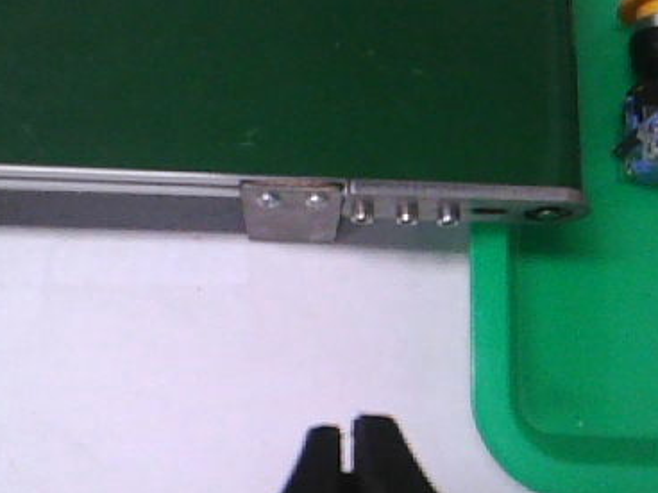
Find the green conveyor belt. Give the pixel, then the depth in millimeters.

172,4, 290 mm

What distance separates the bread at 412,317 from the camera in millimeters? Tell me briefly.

The camera can't see the bread from here.

